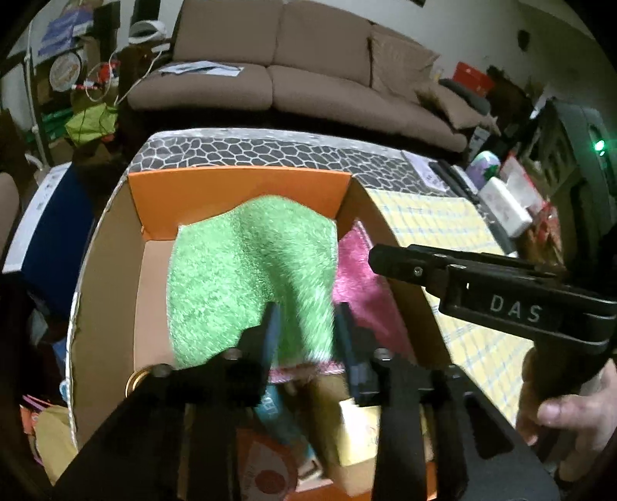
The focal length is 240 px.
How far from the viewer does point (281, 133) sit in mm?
465

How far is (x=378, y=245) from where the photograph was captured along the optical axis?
0.136 metres

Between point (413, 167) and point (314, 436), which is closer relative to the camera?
point (314, 436)

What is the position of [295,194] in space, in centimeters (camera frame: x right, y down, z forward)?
(-1.2, -5.6, 24.2)

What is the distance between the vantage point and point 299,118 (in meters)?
0.875

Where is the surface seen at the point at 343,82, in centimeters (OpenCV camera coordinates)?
(20.4, -91.6, 107.0)

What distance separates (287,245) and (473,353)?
0.986ft

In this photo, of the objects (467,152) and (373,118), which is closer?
(373,118)

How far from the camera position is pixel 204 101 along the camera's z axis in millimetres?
702

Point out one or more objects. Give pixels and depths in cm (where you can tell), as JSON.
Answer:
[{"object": "pink cloth", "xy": [359, 277], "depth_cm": 20.5}, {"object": "orange cardboard box", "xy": [239, 192], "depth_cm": 22.3}, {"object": "green cloth", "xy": [246, 269], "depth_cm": 19.1}, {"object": "white box", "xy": [505, 215], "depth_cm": 46.6}, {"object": "brown sofa", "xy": [300, 73], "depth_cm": 96.5}, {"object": "round tin", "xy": [269, 473]}]

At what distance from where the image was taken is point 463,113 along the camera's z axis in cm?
102.6

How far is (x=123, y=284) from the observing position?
16.7 centimetres

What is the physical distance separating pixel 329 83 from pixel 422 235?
981 millimetres

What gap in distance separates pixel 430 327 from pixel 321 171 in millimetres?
174

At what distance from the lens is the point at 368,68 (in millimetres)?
1176

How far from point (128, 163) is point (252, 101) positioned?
665 millimetres

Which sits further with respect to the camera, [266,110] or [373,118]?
[373,118]

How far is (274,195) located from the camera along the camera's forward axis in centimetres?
23.7
